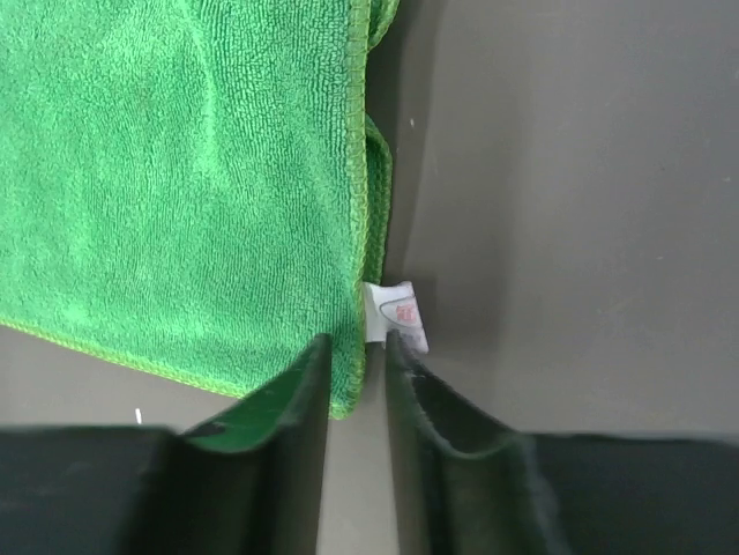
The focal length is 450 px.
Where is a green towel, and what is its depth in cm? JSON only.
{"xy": [196, 164], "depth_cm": 15.2}
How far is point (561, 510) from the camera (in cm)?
3.0
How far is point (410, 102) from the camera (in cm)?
13.2
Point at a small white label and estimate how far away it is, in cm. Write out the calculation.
Position in the image: (390, 306)
Edge pixels: (366, 320), (419, 317)
Size in pixels = sqrt((419 - 366)^2 + (320 - 317)^2) = 53 px
Actual size ≈ 1.7 cm
Depth = focal length * actual size / size in pixels = 450 * 1.7 / 53 = 14.4 cm
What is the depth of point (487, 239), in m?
0.134
